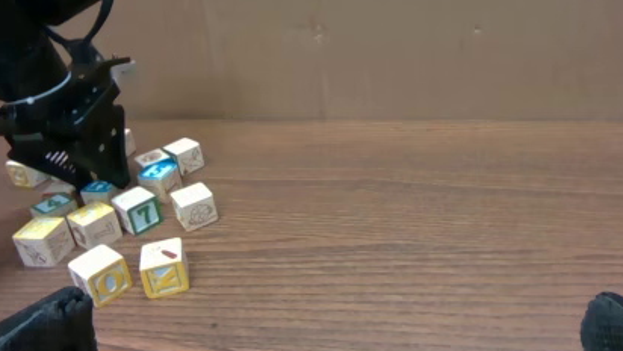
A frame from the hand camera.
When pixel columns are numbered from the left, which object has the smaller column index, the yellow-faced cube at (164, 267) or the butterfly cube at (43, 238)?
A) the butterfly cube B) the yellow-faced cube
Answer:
A) the butterfly cube
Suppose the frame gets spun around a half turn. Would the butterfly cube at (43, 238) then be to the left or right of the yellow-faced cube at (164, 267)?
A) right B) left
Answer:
A) right
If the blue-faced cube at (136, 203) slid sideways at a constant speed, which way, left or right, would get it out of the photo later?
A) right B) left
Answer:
A) right
